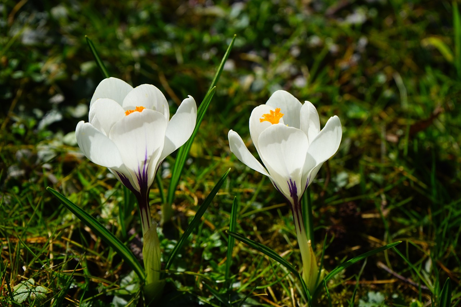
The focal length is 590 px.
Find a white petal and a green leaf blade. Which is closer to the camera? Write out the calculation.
White petal: at (140, 144), depth ≈ 23.2 cm
Green leaf blade: at (199, 119), depth ≈ 26.7 cm
Comparison: 23.2 < 26.7
Closer: white petal
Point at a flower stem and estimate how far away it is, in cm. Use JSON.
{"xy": [304, 247], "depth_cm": 25.2}
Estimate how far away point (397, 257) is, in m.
0.306
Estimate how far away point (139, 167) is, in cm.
23.8
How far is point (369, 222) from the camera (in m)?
0.322
